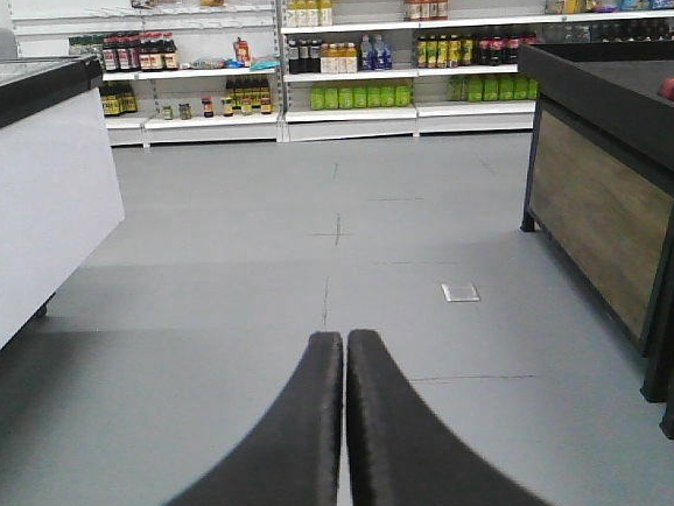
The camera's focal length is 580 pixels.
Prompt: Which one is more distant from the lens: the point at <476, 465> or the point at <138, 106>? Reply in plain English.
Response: the point at <138, 106>

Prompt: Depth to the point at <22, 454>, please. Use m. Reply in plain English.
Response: Looks like 1.44 m.

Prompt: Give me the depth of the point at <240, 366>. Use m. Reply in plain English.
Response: It's roughly 1.71 m from the lens.

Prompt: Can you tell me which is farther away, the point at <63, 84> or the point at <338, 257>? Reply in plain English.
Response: Probably the point at <338, 257>.

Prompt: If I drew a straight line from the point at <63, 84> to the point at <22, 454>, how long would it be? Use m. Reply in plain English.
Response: Somewhere around 0.94 m.

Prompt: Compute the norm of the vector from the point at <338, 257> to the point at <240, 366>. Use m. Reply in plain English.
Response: approx 0.76 m

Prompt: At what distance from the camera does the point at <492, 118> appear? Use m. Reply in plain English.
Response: Depth: 3.88 m.

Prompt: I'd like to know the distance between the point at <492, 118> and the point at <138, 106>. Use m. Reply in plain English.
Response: Estimated: 2.54 m.

